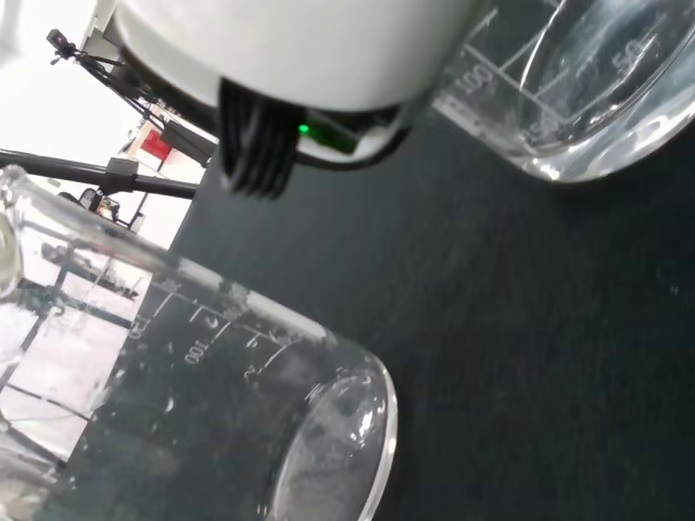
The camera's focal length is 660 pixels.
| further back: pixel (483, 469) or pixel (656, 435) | Pixel (483, 469) |
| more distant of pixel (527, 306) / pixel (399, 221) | Pixel (399, 221) |
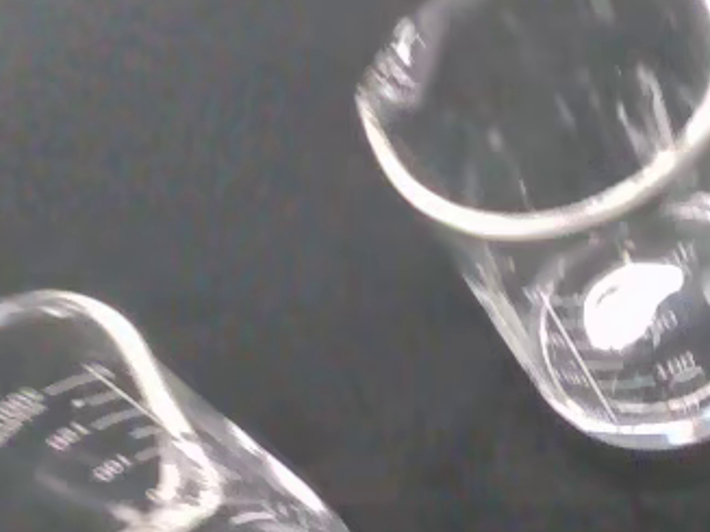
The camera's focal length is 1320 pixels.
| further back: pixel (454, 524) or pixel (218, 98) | Pixel (218, 98) |
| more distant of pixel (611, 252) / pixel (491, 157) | Pixel (491, 157) |
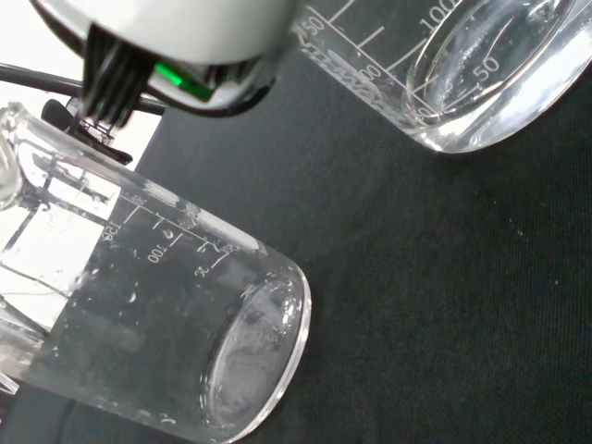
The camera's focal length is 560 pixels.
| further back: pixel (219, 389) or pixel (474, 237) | Pixel (219, 389) |
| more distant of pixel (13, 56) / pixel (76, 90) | Pixel (13, 56) |
